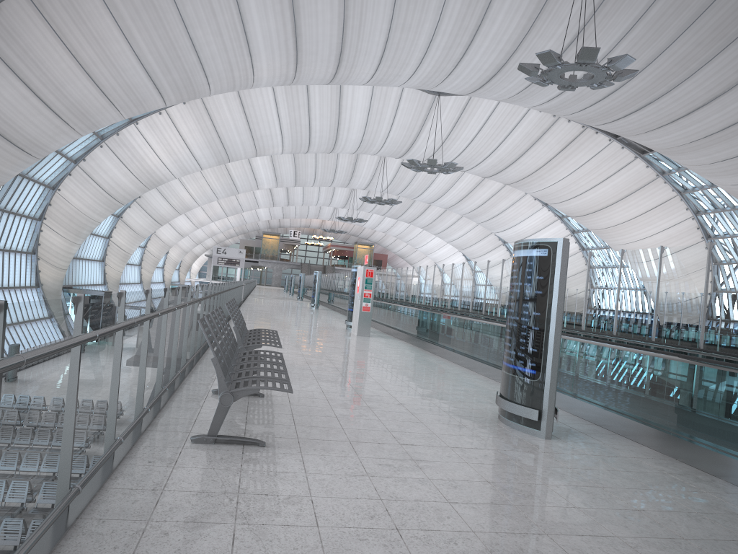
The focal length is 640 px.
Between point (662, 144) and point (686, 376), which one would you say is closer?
point (686, 376)

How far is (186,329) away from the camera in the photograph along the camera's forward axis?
25.8 ft

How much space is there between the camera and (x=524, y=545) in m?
3.27

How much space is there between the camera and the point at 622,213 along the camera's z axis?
49.1 metres

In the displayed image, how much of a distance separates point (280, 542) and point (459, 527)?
100cm

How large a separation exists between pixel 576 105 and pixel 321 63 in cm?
1342

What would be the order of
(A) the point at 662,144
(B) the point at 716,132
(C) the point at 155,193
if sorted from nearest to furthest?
(B) the point at 716,132 < (A) the point at 662,144 < (C) the point at 155,193

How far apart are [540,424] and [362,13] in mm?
23115

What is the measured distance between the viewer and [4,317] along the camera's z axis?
2.16 m

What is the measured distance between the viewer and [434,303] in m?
19.8

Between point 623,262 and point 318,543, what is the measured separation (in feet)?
26.0

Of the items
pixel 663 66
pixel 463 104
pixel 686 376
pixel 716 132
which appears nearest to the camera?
pixel 686 376

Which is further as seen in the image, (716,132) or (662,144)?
(662,144)

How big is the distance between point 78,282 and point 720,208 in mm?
49281

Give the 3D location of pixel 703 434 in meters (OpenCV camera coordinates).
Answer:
(2.86, 1.35, 5.47)

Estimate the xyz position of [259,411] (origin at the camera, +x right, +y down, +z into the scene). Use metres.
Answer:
(-1.02, 1.25, 5.95)

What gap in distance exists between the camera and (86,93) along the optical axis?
2606 cm

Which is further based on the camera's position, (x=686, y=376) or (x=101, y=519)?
(x=686, y=376)

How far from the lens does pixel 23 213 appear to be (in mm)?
39080

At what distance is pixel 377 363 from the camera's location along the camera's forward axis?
426 inches

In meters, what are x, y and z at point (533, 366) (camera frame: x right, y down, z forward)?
(1.57, 0.85, 6.11)

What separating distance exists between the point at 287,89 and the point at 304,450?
38481 millimetres

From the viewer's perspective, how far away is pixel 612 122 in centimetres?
3411
